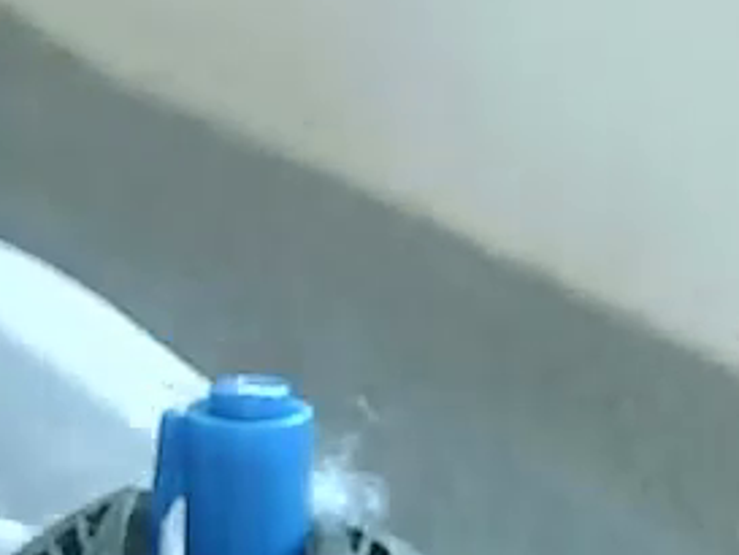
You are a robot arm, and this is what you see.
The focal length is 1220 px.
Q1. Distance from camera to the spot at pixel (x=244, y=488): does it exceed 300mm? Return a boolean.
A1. False

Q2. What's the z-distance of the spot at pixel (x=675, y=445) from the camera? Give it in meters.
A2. That's 0.529m.

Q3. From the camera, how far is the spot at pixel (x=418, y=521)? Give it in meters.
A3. The spot at pixel (x=418, y=521) sits about 0.471m away.

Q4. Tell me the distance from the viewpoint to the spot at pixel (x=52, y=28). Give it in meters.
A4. Around 0.770m.

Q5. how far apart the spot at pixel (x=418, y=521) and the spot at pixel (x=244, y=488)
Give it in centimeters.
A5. Around 35.5cm, point to point.

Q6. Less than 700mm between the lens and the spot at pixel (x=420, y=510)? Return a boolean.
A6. True

